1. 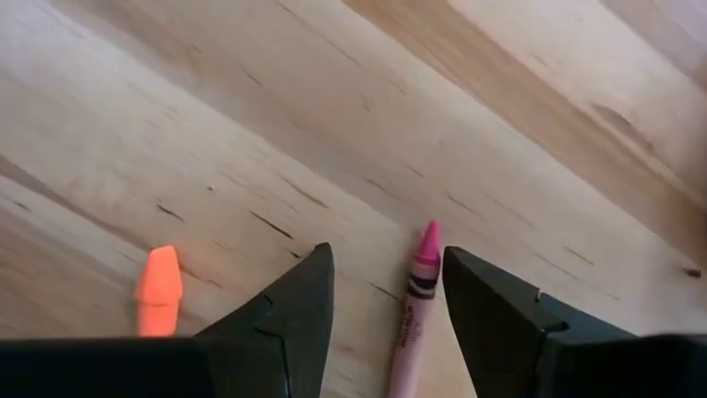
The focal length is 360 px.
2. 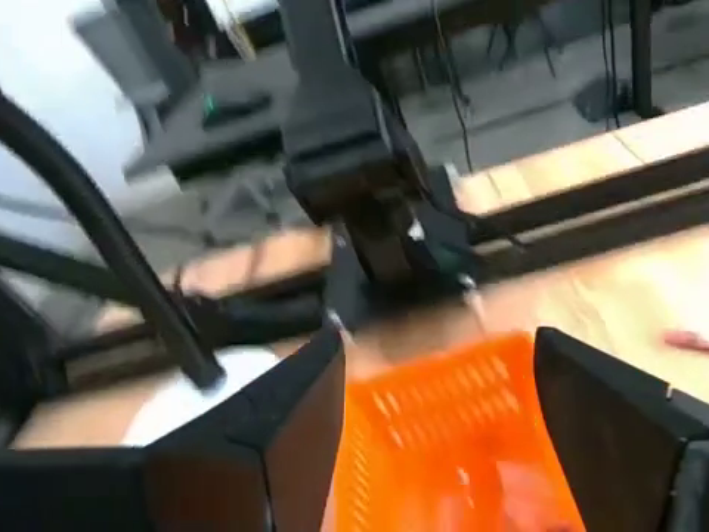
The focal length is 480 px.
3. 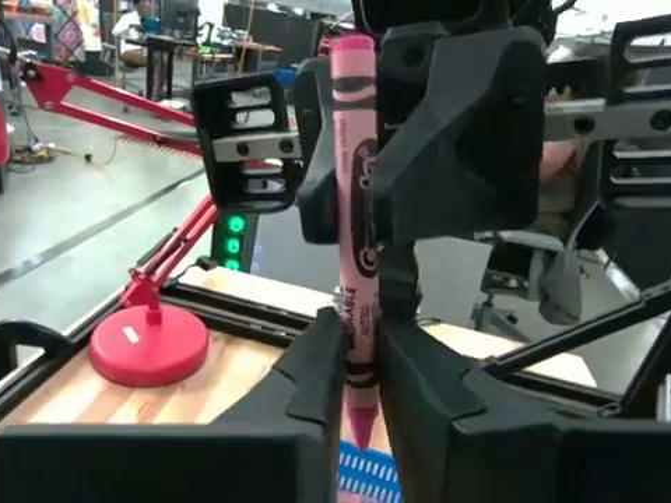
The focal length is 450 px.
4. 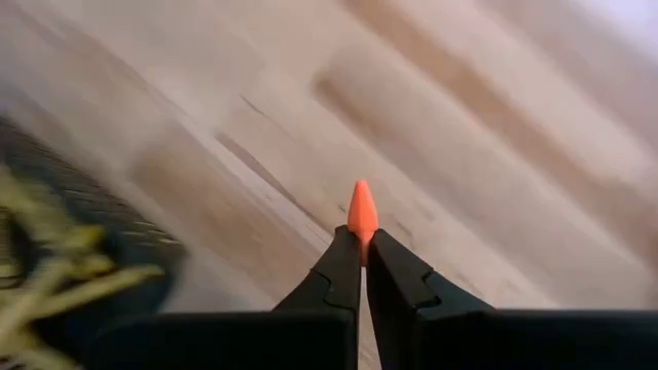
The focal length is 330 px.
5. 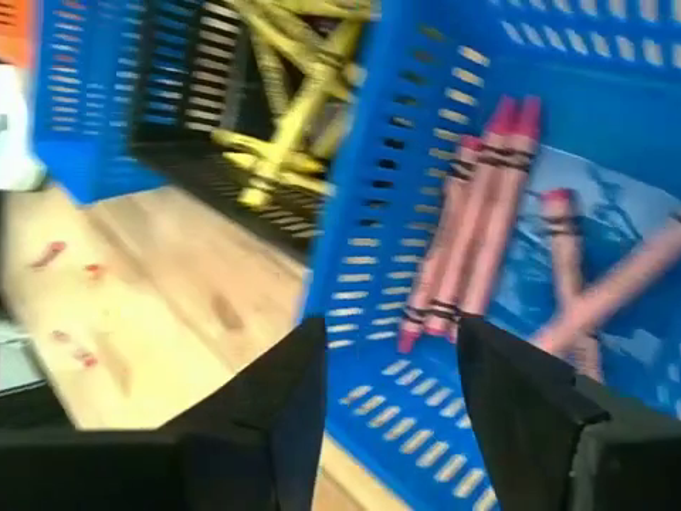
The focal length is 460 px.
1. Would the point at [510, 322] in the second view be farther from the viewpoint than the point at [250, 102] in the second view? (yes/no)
No.
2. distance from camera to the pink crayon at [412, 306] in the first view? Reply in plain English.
The distance from the camera to the pink crayon at [412, 306] in the first view is 0.11 m.
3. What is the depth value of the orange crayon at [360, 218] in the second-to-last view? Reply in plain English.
From where the picture was taken, the orange crayon at [360, 218] in the second-to-last view is about 0.10 m away.
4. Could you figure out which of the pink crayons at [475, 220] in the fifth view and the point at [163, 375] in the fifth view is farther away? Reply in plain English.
Depth comparison of the pink crayons at [475, 220] in the fifth view and the point at [163, 375] in the fifth view: the farther is the point at [163, 375] in the fifth view.
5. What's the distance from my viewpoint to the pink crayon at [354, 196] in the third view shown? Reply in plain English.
From where the picture was taken, the pink crayon at [354, 196] in the third view shown is about 0.10 m away.
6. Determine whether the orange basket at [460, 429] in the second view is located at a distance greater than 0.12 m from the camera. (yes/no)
Yes.
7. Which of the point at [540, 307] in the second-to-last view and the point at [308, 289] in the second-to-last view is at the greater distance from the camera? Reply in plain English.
Of the pair the point at [540, 307] in the second-to-last view and the point at [308, 289] in the second-to-last view, the one farther out is the point at [540, 307] in the second-to-last view.
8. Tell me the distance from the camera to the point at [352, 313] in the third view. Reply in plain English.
Relative to the camera, the point at [352, 313] in the third view sits at a depth of 0.10 m.
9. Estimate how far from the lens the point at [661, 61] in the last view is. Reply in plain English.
The depth at the point at [661, 61] in the last view is 0.12 m.
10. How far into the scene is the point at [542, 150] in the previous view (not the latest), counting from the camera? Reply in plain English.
The estimated depth of the point at [542, 150] in the previous view (not the latest) from the camera is 0.16 m.
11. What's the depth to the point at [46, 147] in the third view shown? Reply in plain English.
The point at [46, 147] in the third view shown appears at a camera distance of 3.90 m.
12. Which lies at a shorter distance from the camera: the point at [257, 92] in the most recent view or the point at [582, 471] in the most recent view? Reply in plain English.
Looking at the point at [257, 92] in the most recent view and the point at [582, 471] in the most recent view, what sits nearer the lens is the point at [582, 471] in the most recent view.
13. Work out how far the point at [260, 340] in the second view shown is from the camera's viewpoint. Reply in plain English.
Looking through the camera, the point at [260, 340] in the second view shown is about 0.40 m away.
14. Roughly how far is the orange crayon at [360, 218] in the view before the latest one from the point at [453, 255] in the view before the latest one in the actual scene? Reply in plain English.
Between the orange crayon at [360, 218] in the view before the latest one and the point at [453, 255] in the view before the latest one, the distance is 0.09 m.
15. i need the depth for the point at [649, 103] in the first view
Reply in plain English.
From the lens, the point at [649, 103] in the first view is about 0.11 m away.
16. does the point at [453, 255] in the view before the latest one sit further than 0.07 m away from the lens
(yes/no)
Yes.
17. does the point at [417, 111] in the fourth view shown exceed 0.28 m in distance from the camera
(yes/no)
No.
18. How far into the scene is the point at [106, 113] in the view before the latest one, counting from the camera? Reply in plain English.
From where the picture was taken, the point at [106, 113] in the view before the latest one is about 0.16 m away.
